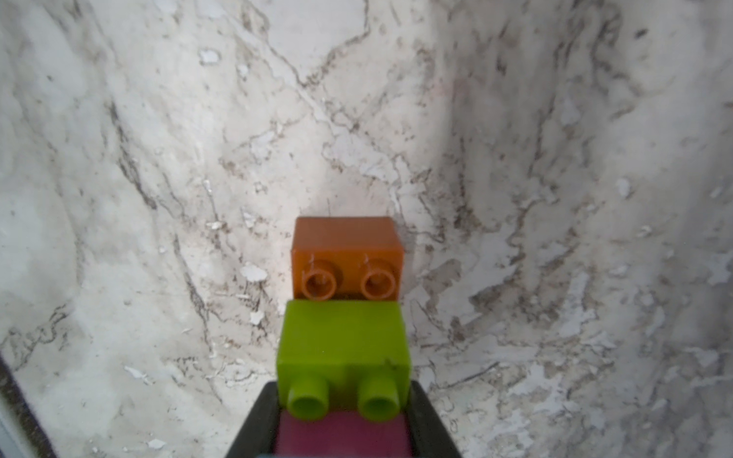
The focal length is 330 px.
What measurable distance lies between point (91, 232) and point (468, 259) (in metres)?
0.13

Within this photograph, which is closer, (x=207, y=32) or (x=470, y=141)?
(x=207, y=32)

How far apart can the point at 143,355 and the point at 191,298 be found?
3.4cm

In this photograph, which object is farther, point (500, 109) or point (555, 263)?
point (555, 263)

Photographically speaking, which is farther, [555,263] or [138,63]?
[555,263]

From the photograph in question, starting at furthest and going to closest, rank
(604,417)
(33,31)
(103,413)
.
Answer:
(604,417)
(103,413)
(33,31)

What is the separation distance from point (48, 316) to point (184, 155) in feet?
0.27

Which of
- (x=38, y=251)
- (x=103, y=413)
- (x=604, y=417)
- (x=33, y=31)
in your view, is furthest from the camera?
(x=604, y=417)

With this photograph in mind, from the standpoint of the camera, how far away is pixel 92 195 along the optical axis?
9.3 cm

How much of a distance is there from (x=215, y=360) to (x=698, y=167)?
0.18 m

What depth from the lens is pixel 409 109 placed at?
9.6cm

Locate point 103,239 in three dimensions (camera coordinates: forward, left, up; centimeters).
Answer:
(10.0, 8.6, -0.3)

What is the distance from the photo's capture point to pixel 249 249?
4.26 inches

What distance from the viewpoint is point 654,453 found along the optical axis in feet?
0.63

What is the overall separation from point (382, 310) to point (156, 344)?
9.5 cm

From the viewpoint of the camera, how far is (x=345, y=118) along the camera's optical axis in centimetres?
9.4

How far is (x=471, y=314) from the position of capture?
0.437 ft

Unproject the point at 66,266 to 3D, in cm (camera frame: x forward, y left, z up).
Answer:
(10.2, 10.2, -1.2)

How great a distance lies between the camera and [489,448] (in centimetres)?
17.4

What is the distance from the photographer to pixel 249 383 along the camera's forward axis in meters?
0.14

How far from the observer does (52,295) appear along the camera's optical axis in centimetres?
10.6

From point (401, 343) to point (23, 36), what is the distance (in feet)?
0.39

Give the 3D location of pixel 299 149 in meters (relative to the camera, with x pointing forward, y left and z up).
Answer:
(0.096, 0.020, 0.022)
